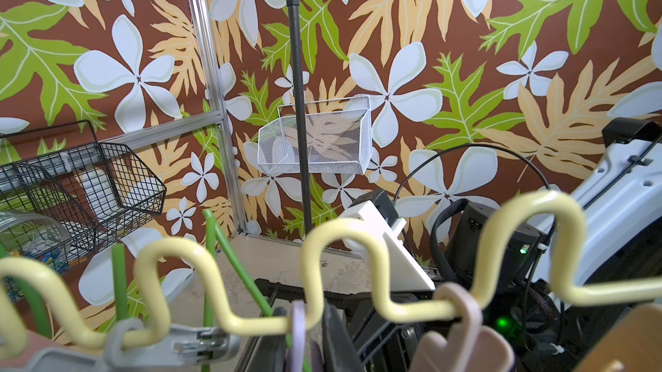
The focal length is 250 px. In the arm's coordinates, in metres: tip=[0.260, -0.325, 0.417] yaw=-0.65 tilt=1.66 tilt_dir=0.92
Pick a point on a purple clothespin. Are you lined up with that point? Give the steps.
Purple clothespin: at (298, 349)
Going straight down, the gripper lands at: (307, 320)
Offset right in the picture ≈ -0.001 m
Offset up in the picture ≈ -0.020 m
Picture right, in the arm's axes = (cos(yaw), sin(yaw)) = (cos(-0.65), sin(-0.65)) = (0.796, -0.605)
Picture up, in the arm's axes = (-sin(yaw), cos(yaw)) = (0.605, 0.796)
Move = offset right * picture right + offset up * picture up = -0.001 * (0.796, -0.605) + (-0.020) * (0.605, 0.796) = (-0.013, -0.015) m
Target = tip + move = (0.260, -0.325) + (-0.013, -0.015) = (0.247, -0.340) m
Length of the move = sqrt((-0.013)^2 + (-0.015)^2) = 0.01985 m
Lined up (within 0.02 m)? 0.01985 < 0.02, so yes
